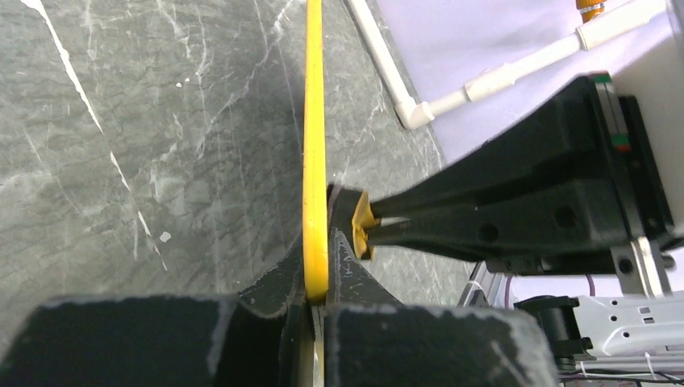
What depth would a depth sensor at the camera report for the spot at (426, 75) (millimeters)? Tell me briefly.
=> 732 millimeters or so.
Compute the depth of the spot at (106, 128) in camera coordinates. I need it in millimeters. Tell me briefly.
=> Approximately 216 millimeters.
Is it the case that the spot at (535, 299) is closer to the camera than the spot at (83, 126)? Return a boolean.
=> False
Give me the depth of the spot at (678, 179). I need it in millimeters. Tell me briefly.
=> 106 millimeters or so.
